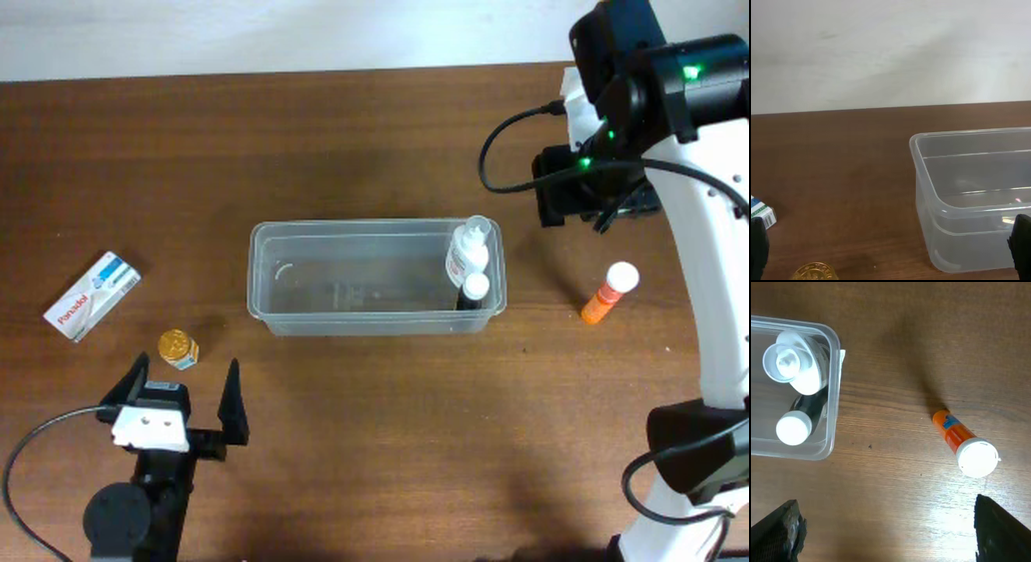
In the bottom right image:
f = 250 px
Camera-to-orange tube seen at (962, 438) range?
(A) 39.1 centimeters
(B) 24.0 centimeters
(B)
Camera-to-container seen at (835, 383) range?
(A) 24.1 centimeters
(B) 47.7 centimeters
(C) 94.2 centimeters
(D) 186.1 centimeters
(A)
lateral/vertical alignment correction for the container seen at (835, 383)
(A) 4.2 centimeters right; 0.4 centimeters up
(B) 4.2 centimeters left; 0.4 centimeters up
(B)
